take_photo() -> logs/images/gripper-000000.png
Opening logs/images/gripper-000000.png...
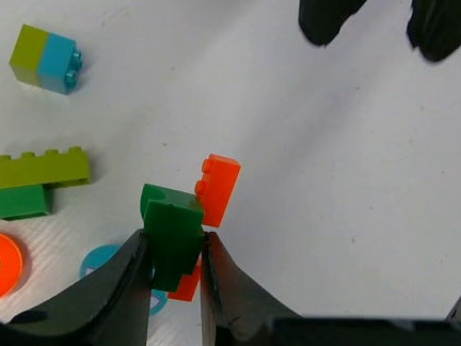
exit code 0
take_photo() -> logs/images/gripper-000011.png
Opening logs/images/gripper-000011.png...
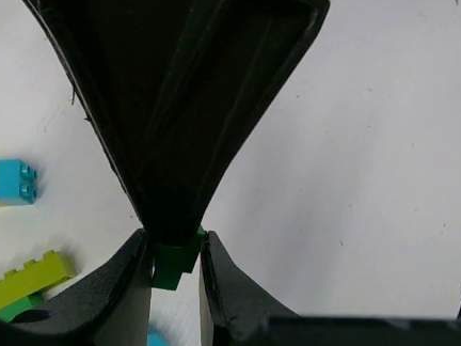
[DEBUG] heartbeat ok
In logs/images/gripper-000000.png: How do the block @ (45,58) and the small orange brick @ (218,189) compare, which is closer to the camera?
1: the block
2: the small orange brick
2
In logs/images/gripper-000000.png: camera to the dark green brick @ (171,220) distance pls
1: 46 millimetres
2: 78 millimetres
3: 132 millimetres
3
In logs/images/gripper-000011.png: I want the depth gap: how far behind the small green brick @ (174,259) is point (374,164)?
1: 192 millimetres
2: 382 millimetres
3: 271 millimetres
3
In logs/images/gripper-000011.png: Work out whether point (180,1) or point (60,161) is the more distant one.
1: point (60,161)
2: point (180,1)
1
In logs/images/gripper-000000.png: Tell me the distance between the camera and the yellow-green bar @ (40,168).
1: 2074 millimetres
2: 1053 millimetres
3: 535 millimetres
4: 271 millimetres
4
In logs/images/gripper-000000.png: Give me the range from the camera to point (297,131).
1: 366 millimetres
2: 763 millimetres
1
